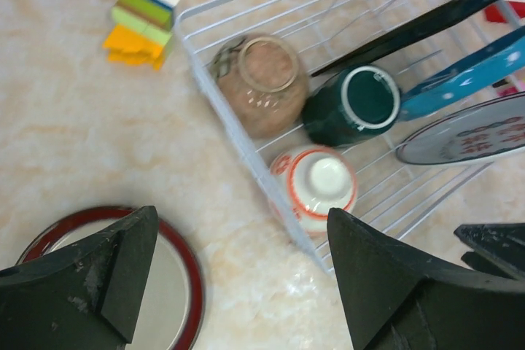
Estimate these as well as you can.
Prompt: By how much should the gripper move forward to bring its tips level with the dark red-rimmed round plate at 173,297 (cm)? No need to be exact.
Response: Close to 5 cm.

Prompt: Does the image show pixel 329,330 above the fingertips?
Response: No.

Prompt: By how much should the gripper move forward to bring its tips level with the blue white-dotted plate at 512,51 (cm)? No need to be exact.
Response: Close to 18 cm.

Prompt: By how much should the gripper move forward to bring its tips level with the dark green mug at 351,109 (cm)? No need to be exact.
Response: Close to 19 cm.

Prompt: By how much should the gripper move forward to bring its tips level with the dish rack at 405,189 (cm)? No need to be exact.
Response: Close to 19 cm.

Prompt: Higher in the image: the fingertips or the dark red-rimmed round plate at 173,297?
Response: The fingertips are higher in the image.

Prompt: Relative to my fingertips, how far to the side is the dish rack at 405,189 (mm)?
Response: Should be 238 mm to the right.

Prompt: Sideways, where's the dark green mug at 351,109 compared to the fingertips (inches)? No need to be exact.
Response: Close to 5 in to the right.

